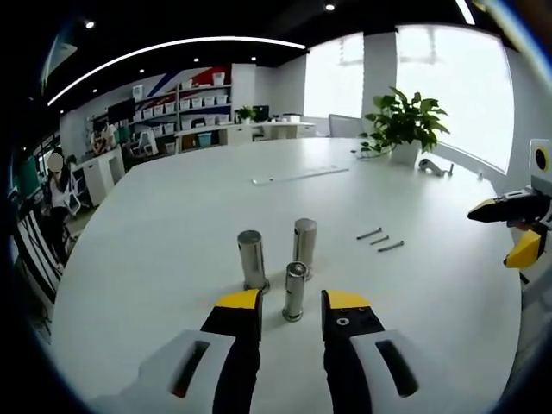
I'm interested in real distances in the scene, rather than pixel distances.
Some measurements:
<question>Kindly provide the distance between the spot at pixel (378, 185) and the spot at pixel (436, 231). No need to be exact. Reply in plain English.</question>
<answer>The segment joining the spot at pixel (378, 185) and the spot at pixel (436, 231) has a length of 208 mm.</answer>
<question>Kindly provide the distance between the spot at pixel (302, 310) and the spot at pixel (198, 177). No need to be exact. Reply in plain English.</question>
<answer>The segment joining the spot at pixel (302, 310) and the spot at pixel (198, 177) has a length of 437 mm.</answer>
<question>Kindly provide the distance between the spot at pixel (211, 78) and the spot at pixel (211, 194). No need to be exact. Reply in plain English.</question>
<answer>The segment joining the spot at pixel (211, 78) and the spot at pixel (211, 194) has a length of 5638 mm.</answer>
